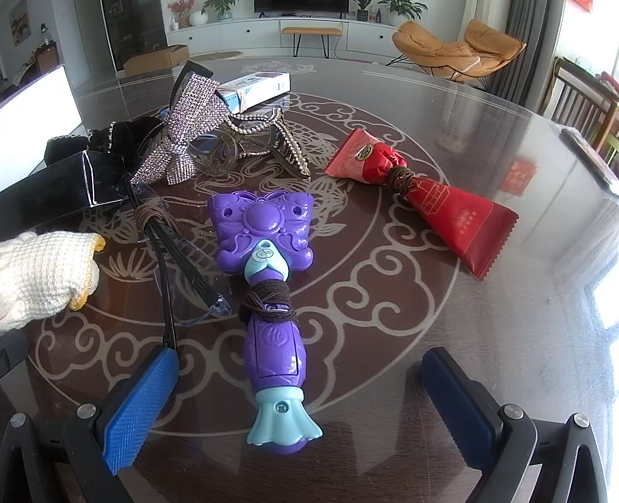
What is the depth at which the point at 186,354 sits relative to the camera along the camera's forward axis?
11.0 centimetres

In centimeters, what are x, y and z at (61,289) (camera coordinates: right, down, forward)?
(-11.6, 1.6, 9.7)

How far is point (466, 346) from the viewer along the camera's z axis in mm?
115

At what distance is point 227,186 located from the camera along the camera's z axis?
0.586 ft

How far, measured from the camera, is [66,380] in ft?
0.303

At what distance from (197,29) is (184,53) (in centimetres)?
29.1

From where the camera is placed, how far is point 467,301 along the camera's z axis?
13.0 cm

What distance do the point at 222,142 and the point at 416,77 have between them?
365 millimetres

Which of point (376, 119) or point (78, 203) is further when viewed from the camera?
point (376, 119)

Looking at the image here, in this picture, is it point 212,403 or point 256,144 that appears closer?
point 212,403

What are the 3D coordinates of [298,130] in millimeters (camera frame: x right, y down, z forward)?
(-9, -102, 228)

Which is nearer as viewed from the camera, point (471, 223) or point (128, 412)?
point (128, 412)

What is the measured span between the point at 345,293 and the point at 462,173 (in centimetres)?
15.3

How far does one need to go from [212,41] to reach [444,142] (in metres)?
2.943

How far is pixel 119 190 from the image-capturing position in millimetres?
143

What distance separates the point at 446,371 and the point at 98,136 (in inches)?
9.78

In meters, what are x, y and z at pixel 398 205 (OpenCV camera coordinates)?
(0.056, -0.029, 0.172)

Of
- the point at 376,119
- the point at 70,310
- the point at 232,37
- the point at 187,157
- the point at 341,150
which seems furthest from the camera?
the point at 232,37

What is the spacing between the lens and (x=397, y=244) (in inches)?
5.99

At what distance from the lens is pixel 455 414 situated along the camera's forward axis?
0.246ft

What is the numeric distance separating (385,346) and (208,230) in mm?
111

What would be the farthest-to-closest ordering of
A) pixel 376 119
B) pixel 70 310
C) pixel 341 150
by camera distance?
pixel 376 119 → pixel 341 150 → pixel 70 310

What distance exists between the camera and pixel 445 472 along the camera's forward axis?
0.262 feet
